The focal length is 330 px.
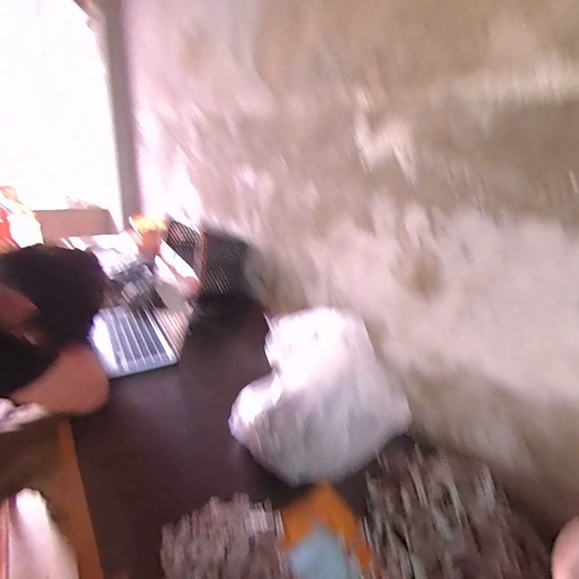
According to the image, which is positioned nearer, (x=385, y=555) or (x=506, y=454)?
(x=385, y=555)

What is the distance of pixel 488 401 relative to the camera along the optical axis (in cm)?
55.6

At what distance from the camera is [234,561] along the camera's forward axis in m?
0.40

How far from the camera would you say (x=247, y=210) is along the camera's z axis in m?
1.12

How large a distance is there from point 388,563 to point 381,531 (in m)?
0.04

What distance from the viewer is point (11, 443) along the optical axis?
698mm

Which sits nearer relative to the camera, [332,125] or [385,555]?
[385,555]

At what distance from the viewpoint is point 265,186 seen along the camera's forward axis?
3.366 ft

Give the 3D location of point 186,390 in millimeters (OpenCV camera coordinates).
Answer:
(-240, 237, 777)

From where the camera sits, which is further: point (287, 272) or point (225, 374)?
point (287, 272)

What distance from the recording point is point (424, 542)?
435 mm

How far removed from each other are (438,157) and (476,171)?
7.1cm

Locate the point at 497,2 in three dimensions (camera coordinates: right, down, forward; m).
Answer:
(0.289, -0.399, 0.462)

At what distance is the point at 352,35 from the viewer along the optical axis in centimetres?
66.7

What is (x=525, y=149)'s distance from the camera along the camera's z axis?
1.529 feet

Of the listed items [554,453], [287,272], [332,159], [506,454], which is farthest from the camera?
[287,272]

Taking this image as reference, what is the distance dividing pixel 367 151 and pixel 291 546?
26.88 inches

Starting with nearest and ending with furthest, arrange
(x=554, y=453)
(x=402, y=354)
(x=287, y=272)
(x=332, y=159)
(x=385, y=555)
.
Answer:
(x=385, y=555) → (x=554, y=453) → (x=402, y=354) → (x=332, y=159) → (x=287, y=272)

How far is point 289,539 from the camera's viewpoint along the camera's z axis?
1.468ft

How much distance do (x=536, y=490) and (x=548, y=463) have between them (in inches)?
2.02

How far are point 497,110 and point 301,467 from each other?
1.970ft

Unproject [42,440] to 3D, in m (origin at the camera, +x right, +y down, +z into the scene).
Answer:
(-0.535, 0.326, 0.718)

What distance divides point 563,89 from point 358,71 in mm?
371
